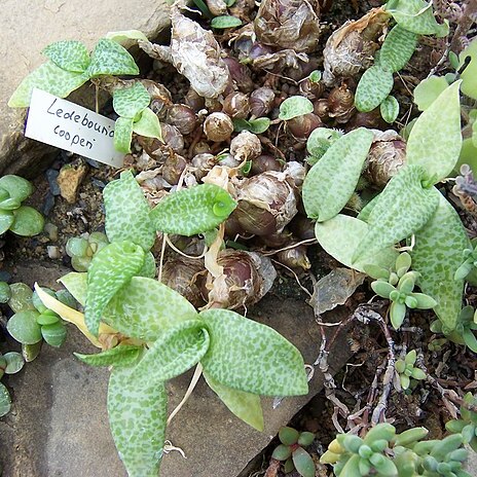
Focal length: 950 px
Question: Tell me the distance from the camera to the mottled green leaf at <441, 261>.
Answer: ~48 centimeters

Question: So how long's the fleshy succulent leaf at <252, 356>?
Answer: ~6 centimeters

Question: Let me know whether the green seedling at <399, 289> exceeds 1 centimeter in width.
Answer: yes

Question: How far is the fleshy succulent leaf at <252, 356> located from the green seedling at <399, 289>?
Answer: ~8 centimeters

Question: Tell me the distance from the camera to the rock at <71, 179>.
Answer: ~59 centimeters

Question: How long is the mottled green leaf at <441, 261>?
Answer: ~7 centimeters

